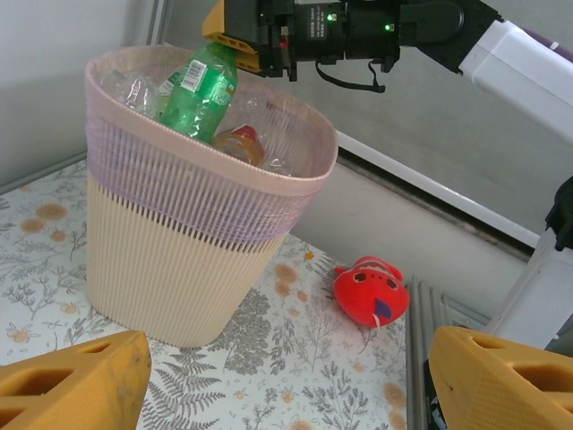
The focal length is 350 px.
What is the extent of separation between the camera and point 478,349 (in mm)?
75

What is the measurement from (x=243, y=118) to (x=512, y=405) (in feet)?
1.595

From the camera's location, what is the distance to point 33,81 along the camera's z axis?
1.821 feet

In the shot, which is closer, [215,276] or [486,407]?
[486,407]

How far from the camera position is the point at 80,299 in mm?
459

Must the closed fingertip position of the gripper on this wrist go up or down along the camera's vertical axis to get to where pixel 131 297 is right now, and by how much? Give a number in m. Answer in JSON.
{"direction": "down", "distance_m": 0.064}

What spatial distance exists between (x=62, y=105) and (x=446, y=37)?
638 mm

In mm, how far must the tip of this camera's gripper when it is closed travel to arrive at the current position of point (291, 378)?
444

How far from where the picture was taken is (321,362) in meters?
0.535

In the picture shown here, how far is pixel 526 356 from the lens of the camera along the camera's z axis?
0.072m

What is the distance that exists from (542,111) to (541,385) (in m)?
0.340

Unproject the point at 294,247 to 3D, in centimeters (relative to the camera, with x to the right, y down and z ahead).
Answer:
(2.4, 6.7, 72.9)

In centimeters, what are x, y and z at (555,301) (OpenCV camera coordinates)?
(29.4, 9.3, 37.6)

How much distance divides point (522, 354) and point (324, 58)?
14.07 inches

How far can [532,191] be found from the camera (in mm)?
701

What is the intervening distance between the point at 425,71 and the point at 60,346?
0.716 m

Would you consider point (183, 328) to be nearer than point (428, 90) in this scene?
Yes

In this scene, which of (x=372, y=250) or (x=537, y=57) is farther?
(x=372, y=250)

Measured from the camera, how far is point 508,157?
2.243 ft

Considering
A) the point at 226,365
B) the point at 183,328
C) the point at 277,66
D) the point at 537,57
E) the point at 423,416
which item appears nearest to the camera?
the point at 537,57

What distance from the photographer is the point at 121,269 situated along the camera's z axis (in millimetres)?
392

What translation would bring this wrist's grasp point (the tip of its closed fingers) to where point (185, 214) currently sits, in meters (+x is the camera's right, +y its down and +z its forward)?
(-0.091, -0.035, 0.231)

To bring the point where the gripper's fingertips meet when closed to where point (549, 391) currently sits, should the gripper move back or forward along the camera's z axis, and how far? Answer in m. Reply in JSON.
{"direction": "back", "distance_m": 0.030}

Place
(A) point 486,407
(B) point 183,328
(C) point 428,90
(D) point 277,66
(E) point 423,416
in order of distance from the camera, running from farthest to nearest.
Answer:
(C) point 428,90 > (E) point 423,416 > (B) point 183,328 > (D) point 277,66 > (A) point 486,407

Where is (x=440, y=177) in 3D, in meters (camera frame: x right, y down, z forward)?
(0.333, -0.079, 0.739)

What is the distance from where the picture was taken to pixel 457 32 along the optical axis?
1.051 ft

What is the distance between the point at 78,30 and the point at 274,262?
523mm
